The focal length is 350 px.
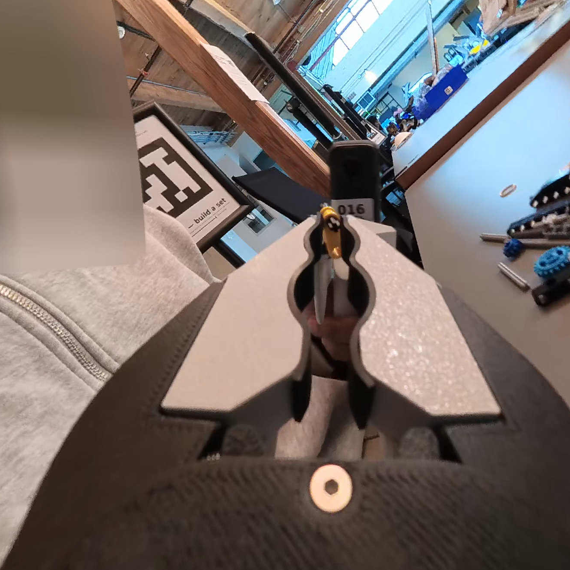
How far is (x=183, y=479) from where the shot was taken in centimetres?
5.7

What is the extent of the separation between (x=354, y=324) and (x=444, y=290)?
0.179 meters

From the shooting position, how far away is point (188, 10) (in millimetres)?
3532

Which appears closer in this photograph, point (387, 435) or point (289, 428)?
point (387, 435)

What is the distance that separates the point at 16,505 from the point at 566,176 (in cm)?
34.6

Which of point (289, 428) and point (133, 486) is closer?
point (133, 486)

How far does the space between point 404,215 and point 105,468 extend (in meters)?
1.022

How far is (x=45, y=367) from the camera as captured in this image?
0.220 metres

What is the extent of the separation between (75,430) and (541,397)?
0.085 m

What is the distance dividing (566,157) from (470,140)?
0.401m

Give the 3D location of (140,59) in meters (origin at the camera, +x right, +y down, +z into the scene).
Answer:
(-1.556, -2.517, 3.871)

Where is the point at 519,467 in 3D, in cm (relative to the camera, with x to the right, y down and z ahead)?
(3.8, 2.9, 5.5)

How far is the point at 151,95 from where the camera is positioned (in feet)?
13.908

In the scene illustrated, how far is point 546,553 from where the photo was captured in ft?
0.143

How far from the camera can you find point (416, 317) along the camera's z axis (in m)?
0.081

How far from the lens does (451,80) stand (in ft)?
5.541

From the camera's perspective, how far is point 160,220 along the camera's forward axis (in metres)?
0.374

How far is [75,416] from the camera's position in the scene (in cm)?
21.2

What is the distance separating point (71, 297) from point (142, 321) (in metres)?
0.046

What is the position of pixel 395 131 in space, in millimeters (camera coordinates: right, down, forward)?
(1046, -1430, 2982)
